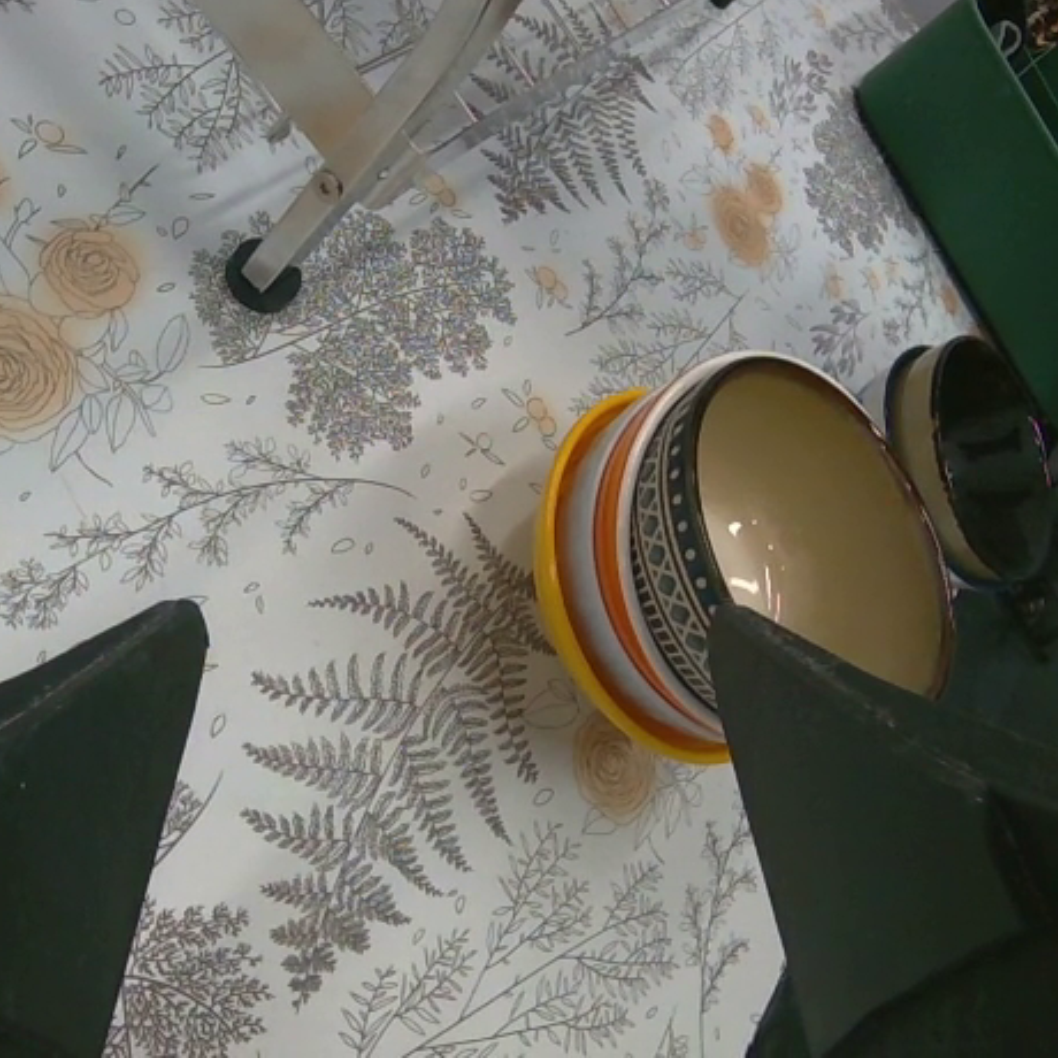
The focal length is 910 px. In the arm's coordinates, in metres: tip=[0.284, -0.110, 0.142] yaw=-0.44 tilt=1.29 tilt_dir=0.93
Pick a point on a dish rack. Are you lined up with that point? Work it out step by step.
Dish rack: pixel (417, 120)
Spot straight below the gripper: (201, 709)
Offset right in the image ≈ 0.005 m
Offset up in the image ≈ 0.130 m
Image right, in the arm's axes = (cos(yaw), sin(yaw)) = (cos(-0.44), sin(-0.44)) = (0.905, -0.426)
Image up, in the arm's axes = (-sin(yaw), cos(yaw)) = (0.426, 0.905)
Move = offset right · image right + offset up · image up = 0.005 · (0.905, -0.426) + 0.130 · (0.426, 0.905) = (0.060, 0.116) m
New position = tip + move = (0.284, -0.110) + (0.060, 0.116) = (0.344, 0.006) m
Distance to move = √(0.060² + 0.116²) = 0.131 m
Lined up (within 0.02 m)? 0.131 ≥ 0.02, so no
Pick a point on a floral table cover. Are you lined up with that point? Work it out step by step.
Floral table cover: pixel (24, 426)
Spot straight below the gripper: (201, 709)
Offset right in the image ≈ -0.057 m
Offset up in the image ≈ 0.069 m
Image right, in the arm's axes = (cos(yaw), sin(yaw)) = (cos(-0.44), sin(-0.44)) = (0.905, -0.426)
Image up, in the arm's axes = (-sin(yaw), cos(yaw)) = (0.426, 0.905)
Move = offset right · image right + offset up · image up = -0.057 · (0.905, -0.426) + 0.069 · (0.426, 0.905) = (-0.022, 0.087) m
New position = tip + move = (0.284, -0.110) + (-0.022, 0.087) = (0.262, -0.023) m
Distance to move = √((-0.022)² + 0.087²) = 0.090 m
Lined up (within 0.02 m)? 0.090 ≥ 0.02, so no
